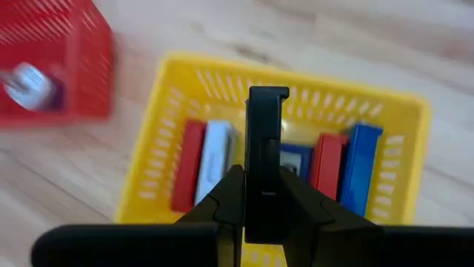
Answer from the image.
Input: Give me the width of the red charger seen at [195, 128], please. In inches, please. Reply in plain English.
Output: Edge to edge, the red charger seen at [195, 128] spans 0.5 inches.
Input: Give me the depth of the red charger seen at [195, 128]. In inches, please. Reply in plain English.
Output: The distance from the camera to the red charger seen at [195, 128] is 6.5 inches.
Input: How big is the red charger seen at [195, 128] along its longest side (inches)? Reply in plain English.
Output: The true length of the red charger seen at [195, 128], not its pixel size, is 2.4 inches.
